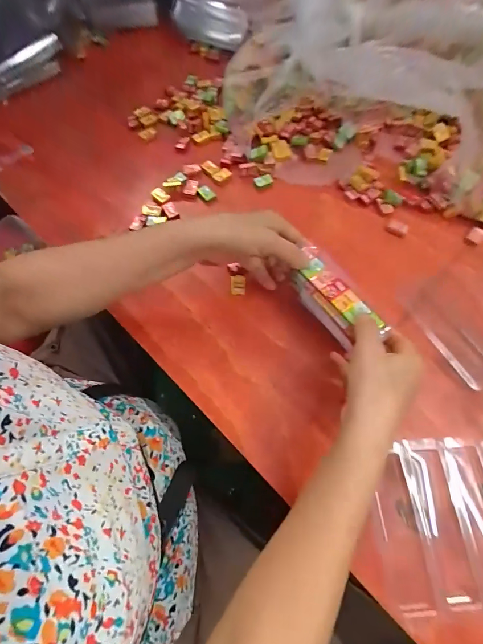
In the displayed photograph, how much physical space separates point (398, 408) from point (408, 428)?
0.095m

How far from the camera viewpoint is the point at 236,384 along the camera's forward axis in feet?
1.220

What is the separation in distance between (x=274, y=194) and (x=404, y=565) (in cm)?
44.8

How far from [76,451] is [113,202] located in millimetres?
343

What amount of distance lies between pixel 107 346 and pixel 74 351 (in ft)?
0.157

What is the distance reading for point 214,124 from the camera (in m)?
0.504

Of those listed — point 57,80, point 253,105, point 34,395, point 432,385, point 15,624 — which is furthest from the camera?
point 57,80

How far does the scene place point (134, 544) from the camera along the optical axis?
246 millimetres

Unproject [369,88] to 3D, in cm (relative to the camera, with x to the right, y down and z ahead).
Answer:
(16.8, -30.6, 44.2)

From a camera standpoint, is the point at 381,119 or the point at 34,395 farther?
the point at 381,119

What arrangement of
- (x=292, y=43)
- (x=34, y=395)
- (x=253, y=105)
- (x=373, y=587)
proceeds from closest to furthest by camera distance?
(x=34, y=395), (x=373, y=587), (x=292, y=43), (x=253, y=105)

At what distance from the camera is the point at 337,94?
0.460 m

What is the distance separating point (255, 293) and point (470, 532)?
1.034ft

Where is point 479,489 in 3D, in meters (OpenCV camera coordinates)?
(0.227, 0.160, 0.322)

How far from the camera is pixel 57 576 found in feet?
0.611

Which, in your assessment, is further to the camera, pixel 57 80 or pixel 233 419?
pixel 57 80

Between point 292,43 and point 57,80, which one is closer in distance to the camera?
point 292,43

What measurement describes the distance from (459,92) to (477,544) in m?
0.540

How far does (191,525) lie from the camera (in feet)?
1.223

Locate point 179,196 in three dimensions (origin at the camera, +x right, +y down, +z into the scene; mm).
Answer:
(-87, -175, 473)

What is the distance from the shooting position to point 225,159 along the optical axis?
491mm

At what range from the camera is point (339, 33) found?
441 millimetres

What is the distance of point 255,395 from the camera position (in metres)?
0.367
